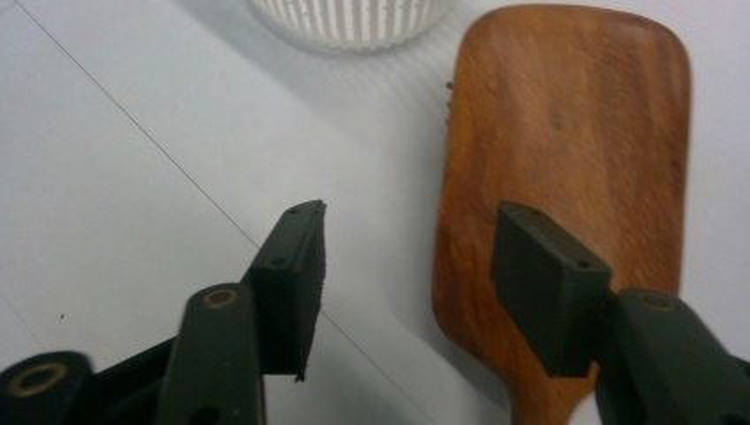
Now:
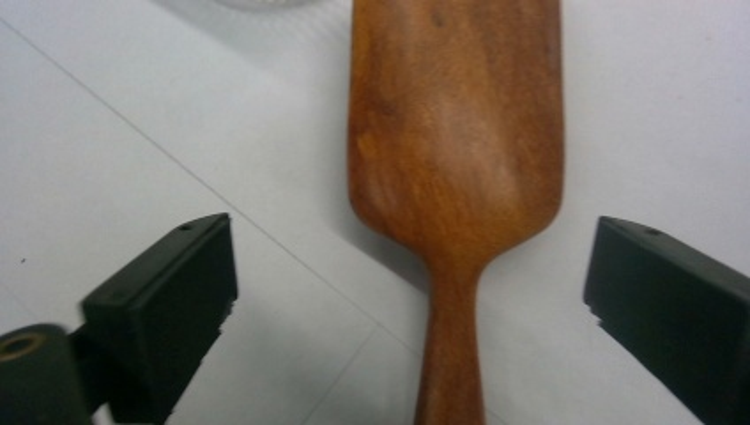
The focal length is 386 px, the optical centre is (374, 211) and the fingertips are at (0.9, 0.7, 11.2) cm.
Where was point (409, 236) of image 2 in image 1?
[501, 363]
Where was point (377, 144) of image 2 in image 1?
[474, 255]
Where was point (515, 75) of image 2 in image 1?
[638, 194]
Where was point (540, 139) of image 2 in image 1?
[659, 269]
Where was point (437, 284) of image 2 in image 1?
[525, 416]
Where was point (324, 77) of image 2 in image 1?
[399, 141]
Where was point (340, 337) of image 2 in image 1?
out of view
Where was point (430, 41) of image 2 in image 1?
[546, 145]
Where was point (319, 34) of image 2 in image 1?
[394, 91]
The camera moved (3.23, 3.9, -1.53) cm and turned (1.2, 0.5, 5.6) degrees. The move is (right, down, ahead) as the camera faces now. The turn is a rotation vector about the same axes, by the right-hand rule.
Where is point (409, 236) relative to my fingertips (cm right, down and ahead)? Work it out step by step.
In image 1: (501, 363)
Lens distortion: small
With the camera's turn undone = (501, 363) rotated by (-1.2, -0.5, -5.6) degrees = (513, 359)
Parallax in y = 359 - 236 = 123 px
Pixels from centre = 359 - 211 = 148 px
Depth = (focal length · move down - pixels from centre · move ahead) / parallax = (386 · 3.9 - 148 · (-1.53)) / 123 = (1505.4 - (-226.44)) / 123 = 1731.84 / 123 = 14.1 cm
Right of the camera = (x - centre x) · depth / focal length = (409 - 374) · 14.1 / 386 = 1.3 cm
Down from the camera = (y - centre y) · depth / focal length = (236 - 211) · 14.1 / 386 = 0.9 cm
From the fingertips = (right, down, depth) - fingertips = (1.3, 0.9, 14.1) - (0.9, 0.7, 11.2) = (0.4, 0.2, 2.9) cm
Between the fingers? no
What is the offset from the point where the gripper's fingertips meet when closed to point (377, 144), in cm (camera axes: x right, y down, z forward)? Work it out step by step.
In image 1: (474, 255)
Lens distortion: small
With the camera's turn undone = (474, 255) rotated by (-1.2, -0.5, -5.6) degrees = (475, 253)
Parallax in y = 253 - 144 = 109 px
Pixels from centre = 253 - 211 = 42 px
Depth = (focal length · move down - pixels from centre · move ahead) / parallax = (386 · 3.9 - 42 · (-1.53)) / 109 = (1505.4 - (-64.26)) / 109 = 1569.66 / 109 = 14.4 cm
Right of the camera = (x - centre x) · depth / focal length = (377 - 374) · 14.4 / 386 = 0.1 cm
Down from the camera = (y - centre y) · depth / focal length = (144 - 211) · 14.4 / 386 = -2.5 cm
From the fingertips = (right, down, depth) - fingertips = (0.1, -2.5, 14.4) - (0.9, 0.7, 11.2) = (-0.8, -3.2, 3.2) cm
Between the fingers? no
